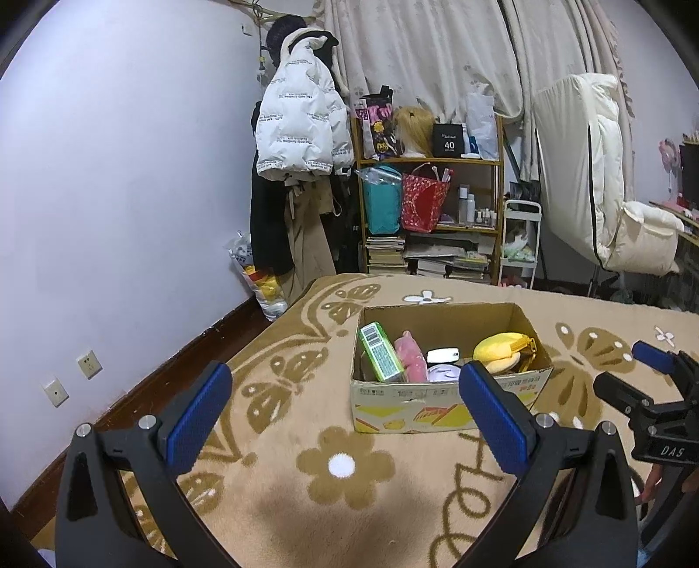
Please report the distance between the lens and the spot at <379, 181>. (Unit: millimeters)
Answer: 1151
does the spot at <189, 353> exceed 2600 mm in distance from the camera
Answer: no
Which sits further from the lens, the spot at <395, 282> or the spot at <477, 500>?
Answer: spot at <395, 282>
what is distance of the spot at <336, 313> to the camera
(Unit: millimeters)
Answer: 610
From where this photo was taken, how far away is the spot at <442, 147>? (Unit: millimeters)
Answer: 1056
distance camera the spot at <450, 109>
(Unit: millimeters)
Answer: 1038
